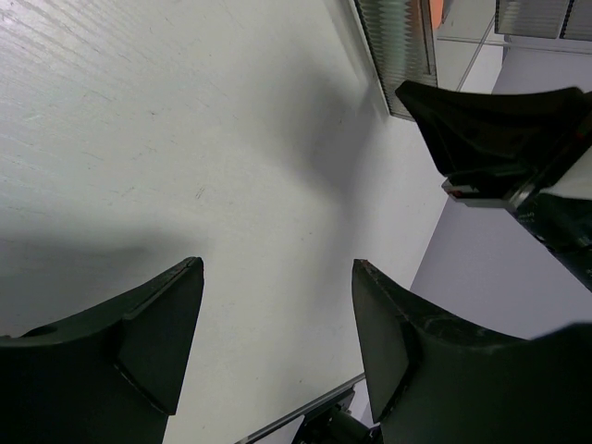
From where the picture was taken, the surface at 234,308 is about 252 mm away.
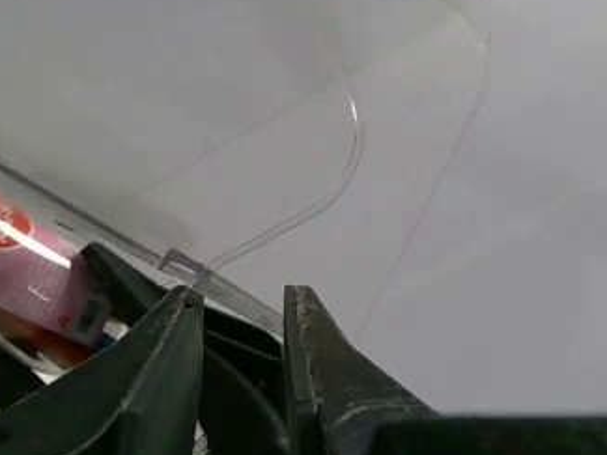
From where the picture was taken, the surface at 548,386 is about 700 mm away.
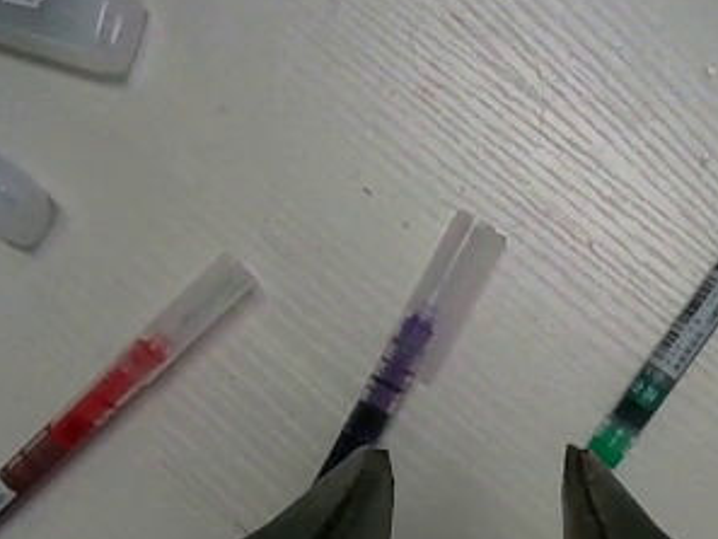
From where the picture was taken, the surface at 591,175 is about 250 mm away.
